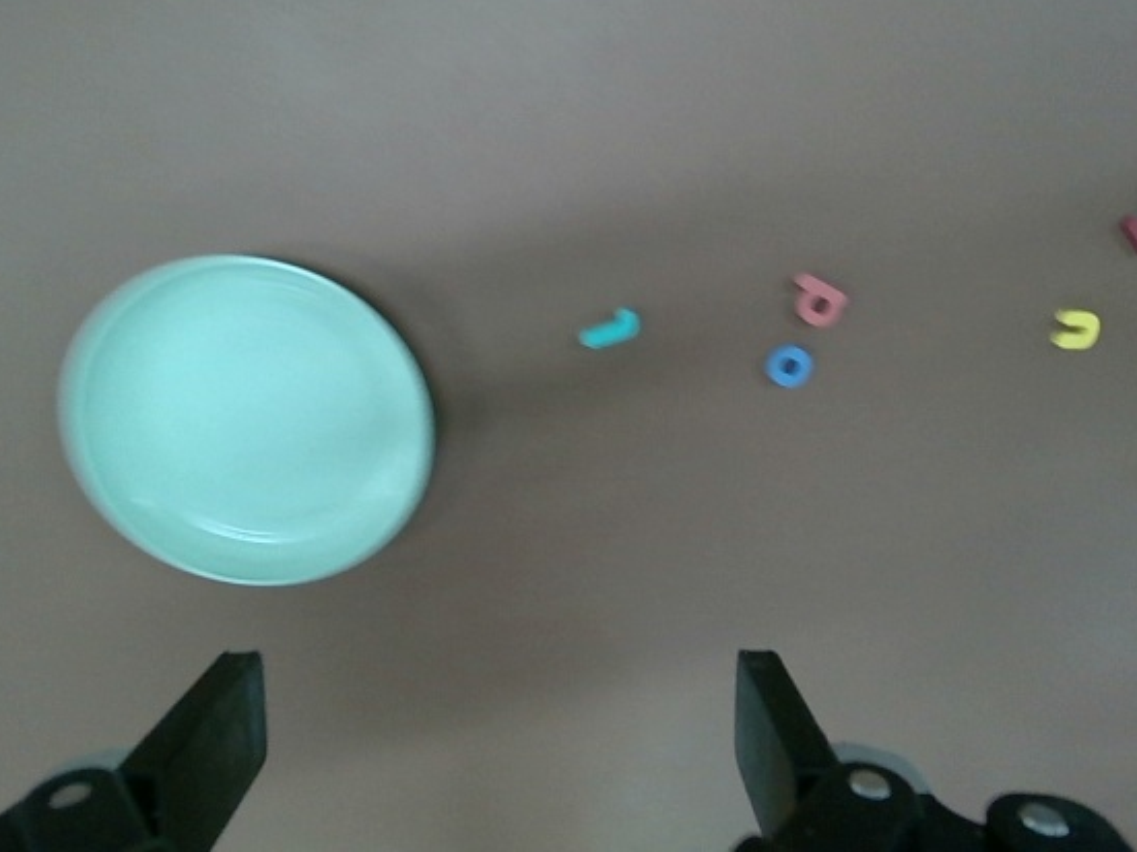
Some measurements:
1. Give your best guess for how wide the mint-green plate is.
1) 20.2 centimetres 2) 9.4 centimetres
1
